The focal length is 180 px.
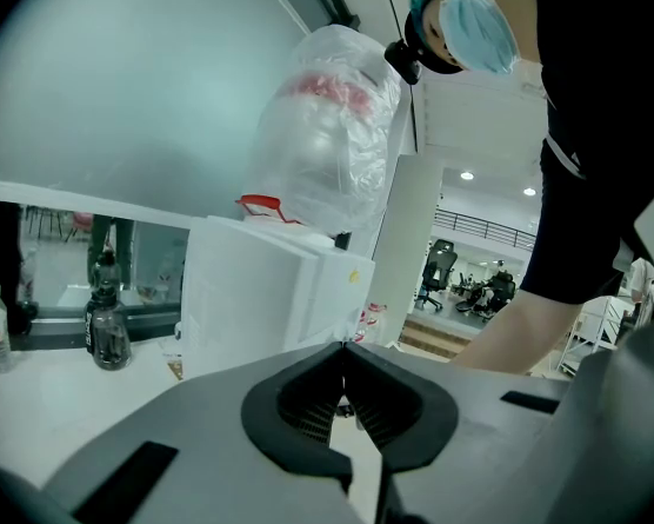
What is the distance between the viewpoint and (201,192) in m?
0.647

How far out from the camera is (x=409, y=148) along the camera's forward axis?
215.6 centimetres

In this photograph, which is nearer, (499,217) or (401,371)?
(401,371)

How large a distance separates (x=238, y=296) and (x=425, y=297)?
390.9 centimetres

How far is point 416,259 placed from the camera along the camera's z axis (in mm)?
1495

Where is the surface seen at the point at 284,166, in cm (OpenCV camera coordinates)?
(-7.1, -15.2, 26.1)

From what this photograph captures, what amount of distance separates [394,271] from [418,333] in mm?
1442

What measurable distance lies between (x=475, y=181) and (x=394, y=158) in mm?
3129

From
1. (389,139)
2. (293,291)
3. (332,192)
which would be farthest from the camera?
(389,139)

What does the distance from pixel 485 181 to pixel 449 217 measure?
1.423 m

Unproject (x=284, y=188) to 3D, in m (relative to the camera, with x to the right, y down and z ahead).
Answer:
(-0.071, -0.118, 0.275)

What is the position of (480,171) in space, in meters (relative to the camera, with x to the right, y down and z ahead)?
(2.830, -1.697, 2.390)

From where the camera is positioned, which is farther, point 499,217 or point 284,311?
point 499,217

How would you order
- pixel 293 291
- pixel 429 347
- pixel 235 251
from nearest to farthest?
pixel 293 291, pixel 235 251, pixel 429 347

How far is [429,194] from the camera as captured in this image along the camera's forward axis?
144.7cm

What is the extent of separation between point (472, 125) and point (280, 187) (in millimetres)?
3301

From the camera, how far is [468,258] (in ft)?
13.419

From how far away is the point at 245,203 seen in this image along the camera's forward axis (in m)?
0.294

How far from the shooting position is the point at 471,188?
3431 mm

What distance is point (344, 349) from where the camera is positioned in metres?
0.100

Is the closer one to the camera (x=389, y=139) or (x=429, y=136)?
(x=389, y=139)

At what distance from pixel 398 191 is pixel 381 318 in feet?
3.991

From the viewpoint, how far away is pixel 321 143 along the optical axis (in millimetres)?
238
